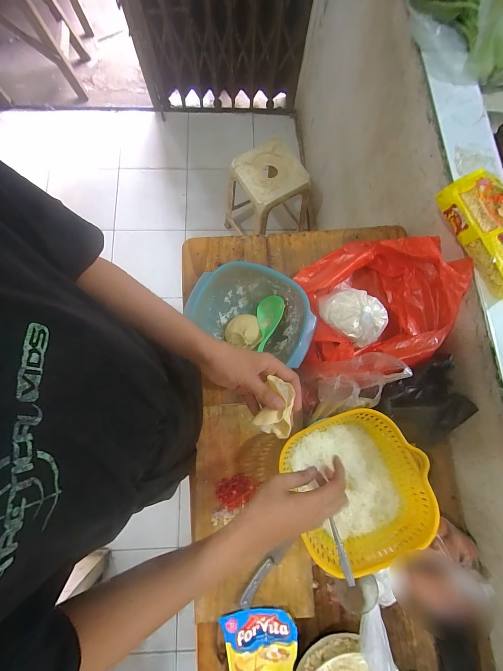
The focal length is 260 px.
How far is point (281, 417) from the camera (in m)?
0.33
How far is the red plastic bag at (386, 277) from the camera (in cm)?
57.9
